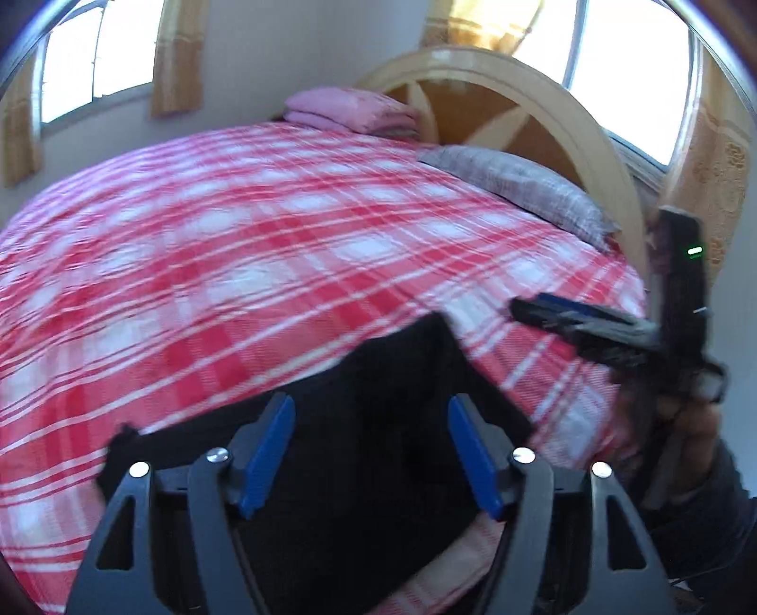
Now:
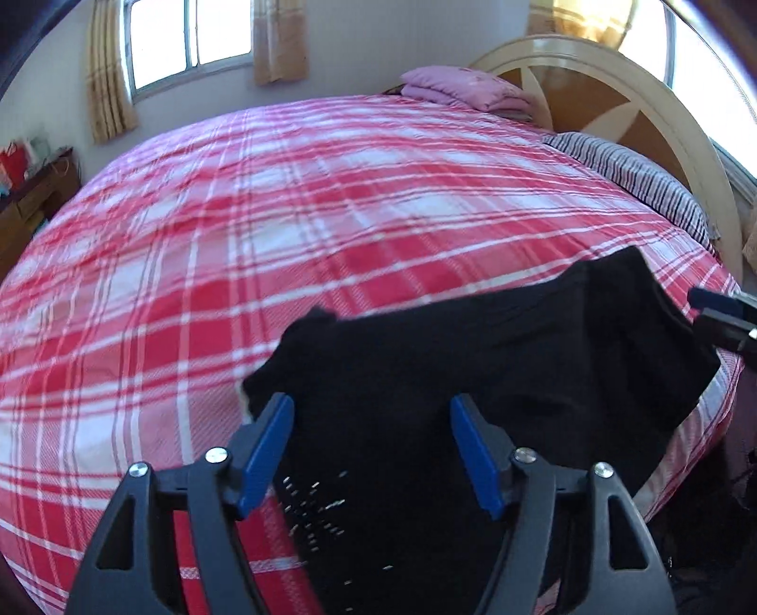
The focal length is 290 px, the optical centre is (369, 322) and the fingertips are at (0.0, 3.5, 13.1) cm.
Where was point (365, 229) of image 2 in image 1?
[181, 323]
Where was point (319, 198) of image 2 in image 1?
[155, 285]
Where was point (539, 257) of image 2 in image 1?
[347, 325]
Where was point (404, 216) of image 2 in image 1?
[216, 301]
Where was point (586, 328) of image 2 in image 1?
[360, 416]
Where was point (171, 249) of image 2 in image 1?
[51, 347]
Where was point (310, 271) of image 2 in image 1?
[138, 374]
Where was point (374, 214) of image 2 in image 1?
[194, 301]
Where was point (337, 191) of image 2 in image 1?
[171, 274]
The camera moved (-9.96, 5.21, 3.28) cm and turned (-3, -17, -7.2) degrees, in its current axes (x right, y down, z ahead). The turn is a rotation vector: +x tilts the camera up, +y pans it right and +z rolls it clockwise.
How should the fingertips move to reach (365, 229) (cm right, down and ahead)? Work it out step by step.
Match in image 1: (181, 323)
Lens distortion: too large to triangulate
Depth ≈ 25.6 cm
Right of the camera ≈ -0.4 cm
Down from the camera ≈ -8.5 cm
From the fingertips = (right, down, depth) − fingertips = (-0.4, -8.5, 25.6) − (0.0, 3.5, 13.1) = (-0.4, -12.0, 12.5) cm
Between the fingers? no
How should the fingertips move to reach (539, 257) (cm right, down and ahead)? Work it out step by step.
Match in image 1: (347, 325)
Lens distortion: too large to triangulate
Depth ≈ 23.2 cm
Right of the camera ≈ 15.8 cm
Down from the camera ≈ -6.1 cm
From the fingertips = (right, down, depth) − fingertips = (15.8, -6.1, 23.2) − (0.0, 3.5, 13.1) = (15.8, -9.6, 10.1) cm
Between the fingers? no
